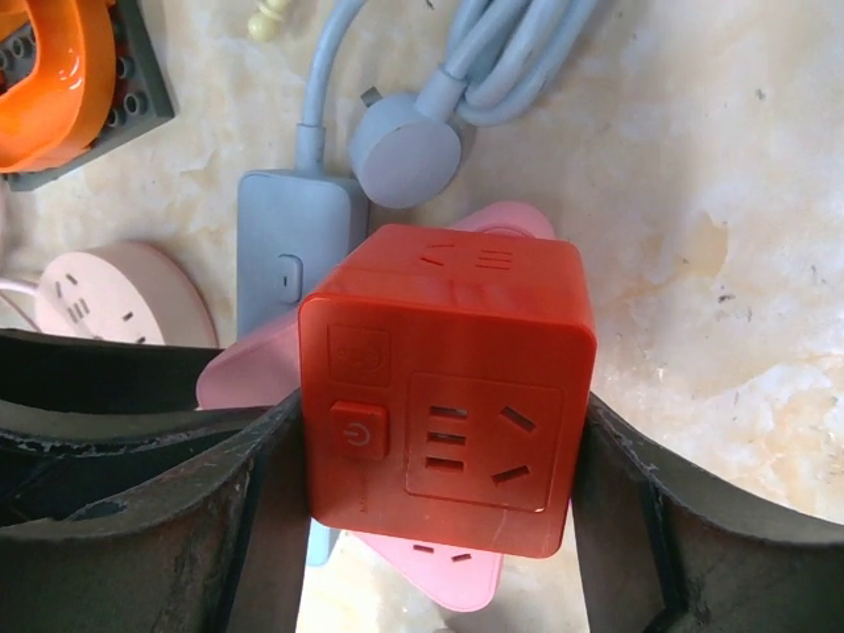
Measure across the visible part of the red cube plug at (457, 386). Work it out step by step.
Physical size ~ 5.7 cm
Opposite edges: (301, 364), (587, 405)
Size in pixels = sqrt((587 - 301)**2 + (405 - 364)**2) = 289 px
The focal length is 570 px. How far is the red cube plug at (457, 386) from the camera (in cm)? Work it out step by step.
Distance from the camera = focal length * physical size / size in pixels = 570 * 5.7 / 289 = 11.2 cm
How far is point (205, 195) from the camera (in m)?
0.263
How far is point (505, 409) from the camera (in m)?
0.112
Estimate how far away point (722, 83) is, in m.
0.167
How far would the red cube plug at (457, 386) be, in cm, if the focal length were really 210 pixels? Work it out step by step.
Distance from the camera = focal length * physical size / size in pixels = 210 * 5.7 / 289 = 4.1 cm
